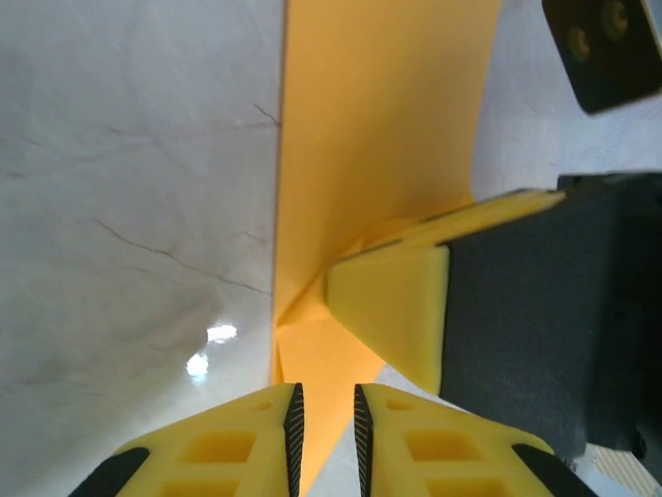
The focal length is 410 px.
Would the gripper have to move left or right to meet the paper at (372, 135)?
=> right
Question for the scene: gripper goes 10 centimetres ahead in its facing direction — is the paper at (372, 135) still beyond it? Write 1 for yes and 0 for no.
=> 0
